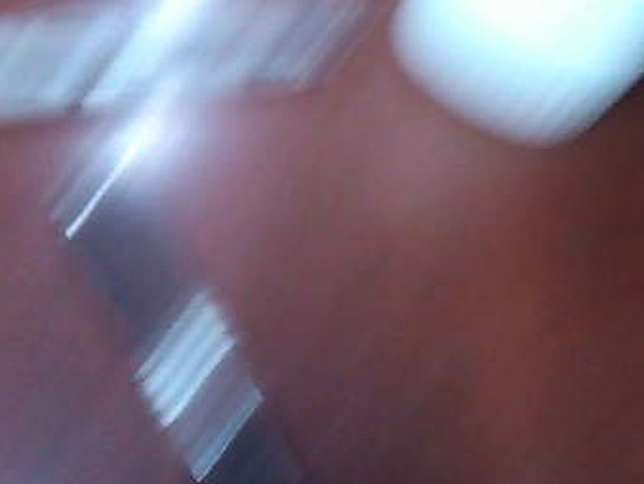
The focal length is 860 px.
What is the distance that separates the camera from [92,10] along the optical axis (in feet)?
0.94

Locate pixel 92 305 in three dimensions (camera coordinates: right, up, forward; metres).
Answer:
(-0.065, -0.018, 0.247)

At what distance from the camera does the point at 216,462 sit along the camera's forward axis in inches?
9.27

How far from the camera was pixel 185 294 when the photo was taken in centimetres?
25.3

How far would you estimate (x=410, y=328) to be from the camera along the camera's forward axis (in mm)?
261

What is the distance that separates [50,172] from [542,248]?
0.16 meters

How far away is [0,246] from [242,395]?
0.268ft

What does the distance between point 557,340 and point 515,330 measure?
0.01 metres

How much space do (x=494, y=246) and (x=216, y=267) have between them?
8.9cm

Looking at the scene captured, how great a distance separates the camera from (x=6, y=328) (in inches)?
9.47

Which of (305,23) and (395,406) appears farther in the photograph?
(305,23)

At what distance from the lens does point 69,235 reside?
0.25 metres

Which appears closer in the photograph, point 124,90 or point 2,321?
point 2,321

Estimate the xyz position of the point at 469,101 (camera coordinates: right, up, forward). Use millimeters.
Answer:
(51, 49, 299)

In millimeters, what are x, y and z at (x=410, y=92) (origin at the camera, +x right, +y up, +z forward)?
(30, 51, 296)

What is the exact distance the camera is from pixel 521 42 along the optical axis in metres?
0.28

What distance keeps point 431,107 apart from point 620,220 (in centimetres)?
7.4

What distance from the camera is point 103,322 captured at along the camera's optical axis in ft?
0.81

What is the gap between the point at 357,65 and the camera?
0.972 ft

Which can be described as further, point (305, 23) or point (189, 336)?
point (305, 23)

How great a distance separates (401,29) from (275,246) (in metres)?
0.10
